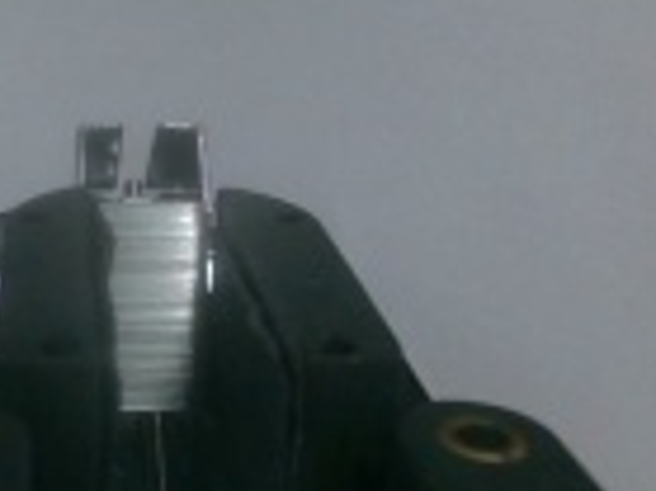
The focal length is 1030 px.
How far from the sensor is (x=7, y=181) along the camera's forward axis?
0.16 metres

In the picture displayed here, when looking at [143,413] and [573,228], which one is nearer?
[143,413]

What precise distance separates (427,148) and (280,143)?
0.02 metres

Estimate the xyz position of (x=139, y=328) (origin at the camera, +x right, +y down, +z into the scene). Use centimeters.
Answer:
(-1.7, 0.7, 9.1)

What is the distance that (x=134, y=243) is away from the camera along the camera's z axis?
93 mm

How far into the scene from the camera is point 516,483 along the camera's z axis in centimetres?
6.9

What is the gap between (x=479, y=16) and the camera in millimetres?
198

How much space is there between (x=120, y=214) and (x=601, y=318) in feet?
0.32

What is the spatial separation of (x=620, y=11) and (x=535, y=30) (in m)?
0.02

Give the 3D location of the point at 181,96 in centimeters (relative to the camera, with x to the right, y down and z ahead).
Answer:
(-2.5, -2.5, 17.4)

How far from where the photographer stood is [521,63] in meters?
0.19

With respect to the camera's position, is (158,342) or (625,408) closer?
(158,342)

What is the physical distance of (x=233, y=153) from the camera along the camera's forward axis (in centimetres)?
17.0

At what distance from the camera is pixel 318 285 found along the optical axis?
8.6cm

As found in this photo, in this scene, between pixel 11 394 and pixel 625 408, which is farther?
pixel 625 408

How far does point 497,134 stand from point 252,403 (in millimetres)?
112

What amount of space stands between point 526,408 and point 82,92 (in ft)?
0.28

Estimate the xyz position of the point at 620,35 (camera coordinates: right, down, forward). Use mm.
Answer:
(50, -38, 202)

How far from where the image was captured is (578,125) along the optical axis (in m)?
0.19

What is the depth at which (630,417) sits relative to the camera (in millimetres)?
163
